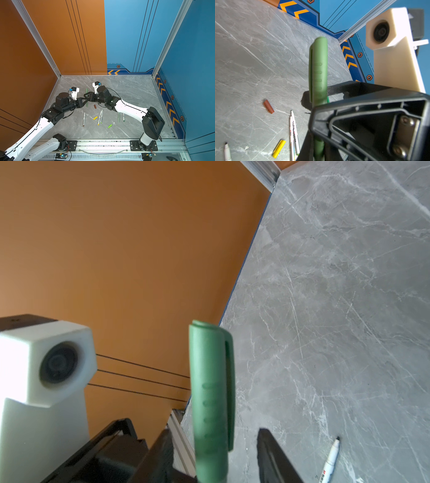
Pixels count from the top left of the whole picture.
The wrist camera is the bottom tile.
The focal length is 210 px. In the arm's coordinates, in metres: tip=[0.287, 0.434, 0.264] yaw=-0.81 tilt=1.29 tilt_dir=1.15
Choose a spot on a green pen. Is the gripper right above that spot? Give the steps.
Green pen: at (211, 481)
Spot straight below the gripper: (403, 461)
Error right in the image ~ 0.010 m (measured parallel to the ground, though from here the point appears left of the landing spot)
Error up in the image ~ -0.015 m
Image right, in the arm's axes = (cos(yaw), sin(yaw)) = (cos(-0.81), sin(-0.81)) = (0.689, -0.724)
Image up, in the arm's axes = (-sin(yaw), cos(yaw)) = (0.724, 0.689)
Move = error right * image right + error up * image up = 0.010 * (0.689, -0.724) + (-0.015) * (0.724, 0.689) = (-0.004, -0.018) m
New position = tip + move = (0.287, 0.434) + (-0.004, -0.018) = (0.283, 0.416) m
Length of the move = sqrt((-0.004)**2 + (-0.018)**2) = 0.018 m
Lined up (within 0.02 m)? 0.018 < 0.02, so yes
